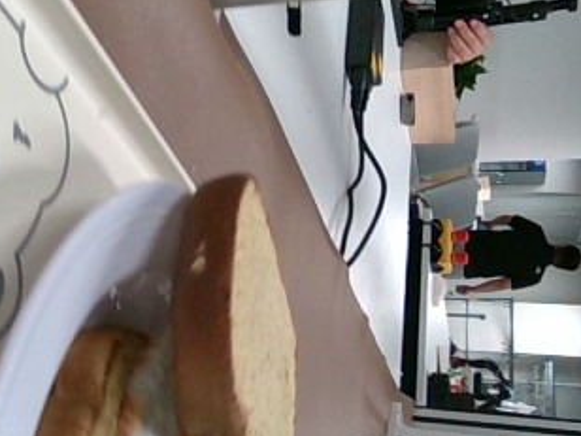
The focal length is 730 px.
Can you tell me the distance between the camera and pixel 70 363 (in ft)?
0.745

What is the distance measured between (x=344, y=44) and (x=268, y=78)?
330 millimetres

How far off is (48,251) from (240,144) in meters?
0.227

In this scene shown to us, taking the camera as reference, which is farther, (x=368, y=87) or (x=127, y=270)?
(x=368, y=87)

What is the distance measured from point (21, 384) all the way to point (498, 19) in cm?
134.0

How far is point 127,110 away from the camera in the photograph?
28.2cm

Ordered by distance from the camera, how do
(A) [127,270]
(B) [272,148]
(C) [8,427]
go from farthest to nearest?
(B) [272,148], (A) [127,270], (C) [8,427]

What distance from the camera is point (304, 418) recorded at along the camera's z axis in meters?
0.632

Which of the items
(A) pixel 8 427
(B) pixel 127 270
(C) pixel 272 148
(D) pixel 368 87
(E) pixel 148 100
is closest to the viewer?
(A) pixel 8 427

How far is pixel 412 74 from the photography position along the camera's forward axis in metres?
1.467

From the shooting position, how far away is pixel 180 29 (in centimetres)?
35.5

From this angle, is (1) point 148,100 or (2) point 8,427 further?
(1) point 148,100

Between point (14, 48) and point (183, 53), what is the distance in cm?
14.5

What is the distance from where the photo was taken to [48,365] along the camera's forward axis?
0.186 metres

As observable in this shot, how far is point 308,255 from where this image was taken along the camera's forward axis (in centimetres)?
64.9

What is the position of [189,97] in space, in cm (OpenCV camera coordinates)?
(-5.2, -6.2, 37.2)

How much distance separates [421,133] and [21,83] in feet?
4.690

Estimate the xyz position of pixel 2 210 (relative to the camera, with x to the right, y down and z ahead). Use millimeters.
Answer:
(-89, -2, 219)

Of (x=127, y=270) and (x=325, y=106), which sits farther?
(x=325, y=106)

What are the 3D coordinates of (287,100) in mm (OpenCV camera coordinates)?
(-4, -92, 581)

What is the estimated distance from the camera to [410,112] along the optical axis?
4.807 feet

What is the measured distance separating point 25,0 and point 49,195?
6.5 centimetres

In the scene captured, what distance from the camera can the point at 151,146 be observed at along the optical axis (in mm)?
305
